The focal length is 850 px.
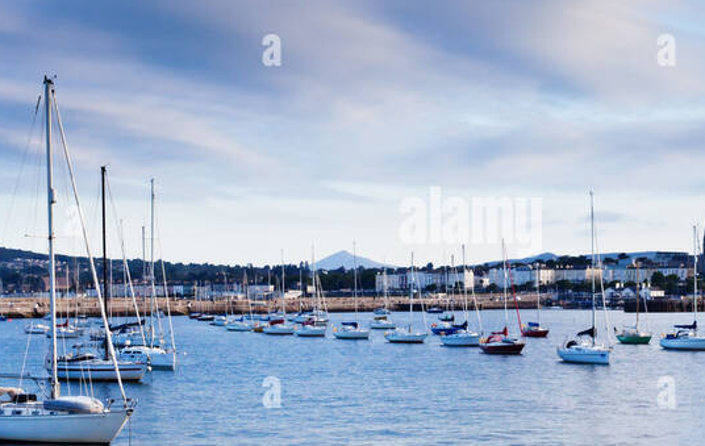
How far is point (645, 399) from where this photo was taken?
49.2 meters

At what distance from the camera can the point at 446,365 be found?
76231 mm

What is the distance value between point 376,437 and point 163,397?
72.8 ft

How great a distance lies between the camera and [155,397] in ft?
182

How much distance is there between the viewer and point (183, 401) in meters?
53.0

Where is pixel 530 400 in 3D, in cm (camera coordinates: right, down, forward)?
(1068, 1069, 4943)

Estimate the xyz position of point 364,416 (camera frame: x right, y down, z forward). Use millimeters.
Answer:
(738, 10197, 44300)

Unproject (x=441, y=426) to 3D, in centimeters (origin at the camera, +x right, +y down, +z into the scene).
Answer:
(425, 972, 3963)

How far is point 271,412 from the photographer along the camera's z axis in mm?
46986

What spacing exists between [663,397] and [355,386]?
70.1 feet

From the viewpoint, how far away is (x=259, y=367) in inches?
3074

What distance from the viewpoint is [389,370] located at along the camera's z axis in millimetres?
71825

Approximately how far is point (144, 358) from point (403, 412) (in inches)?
1101

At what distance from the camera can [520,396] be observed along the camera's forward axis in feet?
169

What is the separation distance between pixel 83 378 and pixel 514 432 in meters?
35.7

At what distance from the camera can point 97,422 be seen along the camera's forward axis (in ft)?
112
